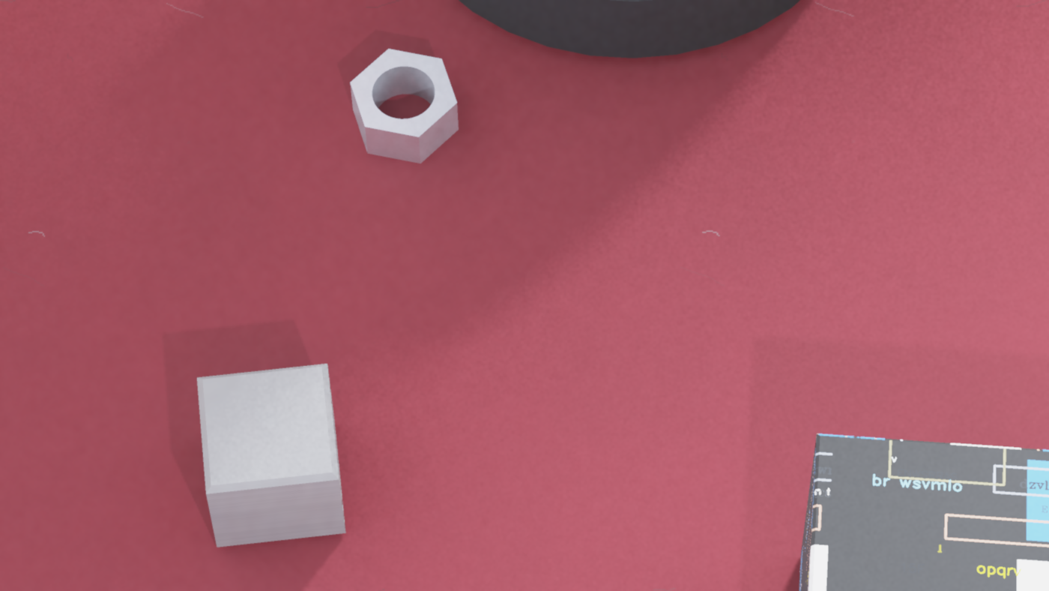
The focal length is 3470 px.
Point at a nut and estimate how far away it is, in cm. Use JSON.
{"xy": [403, 80], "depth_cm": 94.1}
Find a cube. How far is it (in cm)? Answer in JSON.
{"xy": [270, 455], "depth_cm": 85.5}
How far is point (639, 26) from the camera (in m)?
0.934
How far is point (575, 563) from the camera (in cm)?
87.6
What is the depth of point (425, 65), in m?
0.935
